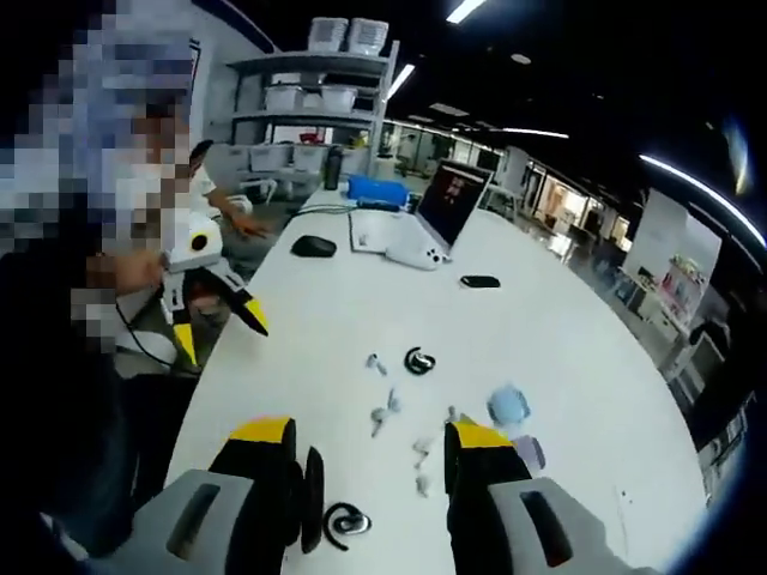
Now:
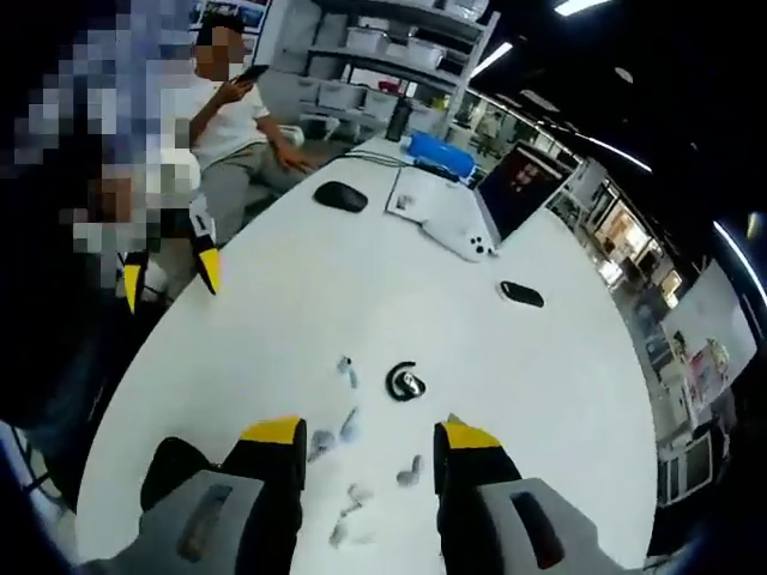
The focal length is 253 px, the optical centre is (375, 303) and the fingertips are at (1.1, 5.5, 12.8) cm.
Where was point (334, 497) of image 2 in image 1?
[404, 455]
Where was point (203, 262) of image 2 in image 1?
[249, 311]
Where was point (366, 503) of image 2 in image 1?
[430, 450]
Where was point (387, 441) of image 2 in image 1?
[424, 404]
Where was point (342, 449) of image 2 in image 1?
[394, 418]
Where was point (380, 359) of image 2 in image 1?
[395, 350]
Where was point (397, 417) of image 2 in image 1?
[423, 386]
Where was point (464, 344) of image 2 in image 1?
[450, 327]
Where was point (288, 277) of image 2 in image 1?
[300, 315]
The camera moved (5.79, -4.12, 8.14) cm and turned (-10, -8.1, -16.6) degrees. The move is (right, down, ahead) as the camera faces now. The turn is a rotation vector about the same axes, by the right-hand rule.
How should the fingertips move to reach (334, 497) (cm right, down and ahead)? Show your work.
Match in image 1: (404, 455)
Lens distortion: too large to triangulate
Depth by eye ≈ 16.7 cm
Right of the camera ≈ -3.4 cm
Down from the camera ≈ 16.6 cm
Offset = (right, down, depth) − fingertips = (-3.4, 16.6, 16.7) − (1.1, 5.5, 12.8) = (-4.5, 11.1, 3.9) cm
Would closing now pinch that exact spot? no
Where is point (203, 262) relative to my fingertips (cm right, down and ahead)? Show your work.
Match in image 1: (249, 311)
Lens distortion: too large to triangulate
Depth by eye ≈ 21.1 cm
Right of the camera ≈ -17.4 cm
Down from the camera ≈ -4.1 cm
Offset = (right, down, depth) − fingertips = (-17.4, -4.1, 21.1) − (1.1, 5.5, 12.8) = (-18.5, -9.6, 8.3) cm
Would closing now pinch that exact spot? no
